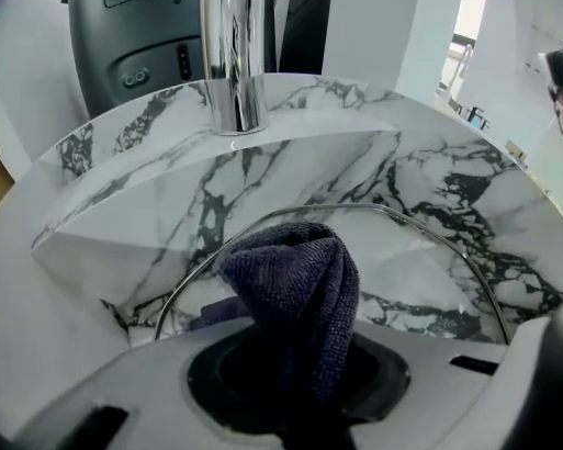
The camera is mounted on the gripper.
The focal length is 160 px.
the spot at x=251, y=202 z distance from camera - 5.4in
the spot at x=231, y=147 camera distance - 4.1in
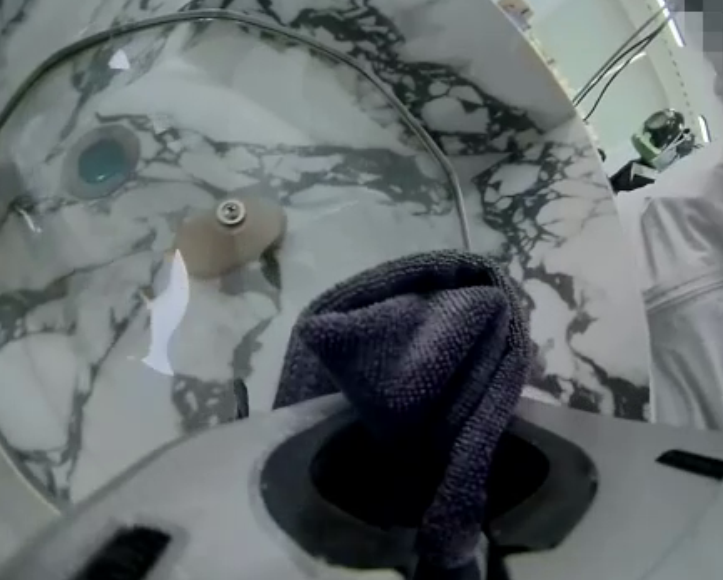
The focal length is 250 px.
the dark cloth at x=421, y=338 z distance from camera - 2.7in
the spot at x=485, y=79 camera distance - 5.9in
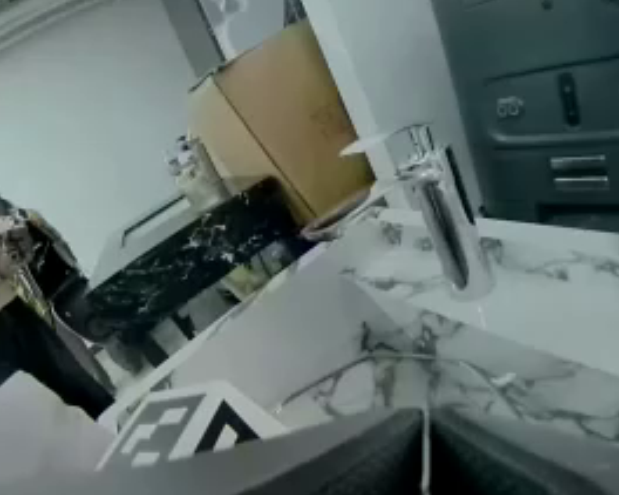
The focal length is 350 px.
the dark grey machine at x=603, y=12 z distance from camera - 12.2in
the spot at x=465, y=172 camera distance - 35.1in
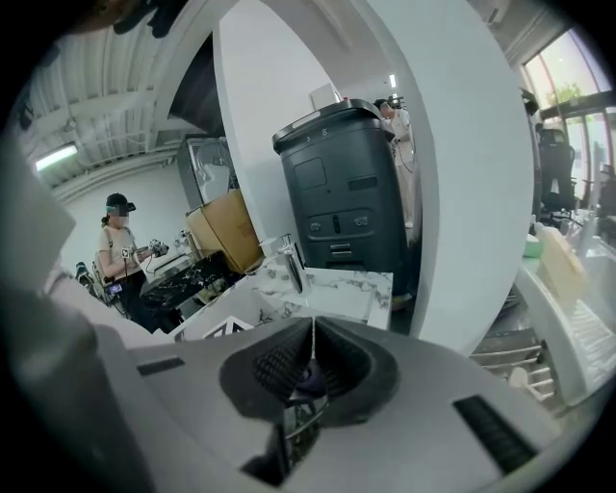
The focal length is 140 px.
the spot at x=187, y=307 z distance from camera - 47.3in
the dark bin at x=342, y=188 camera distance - 22.6in
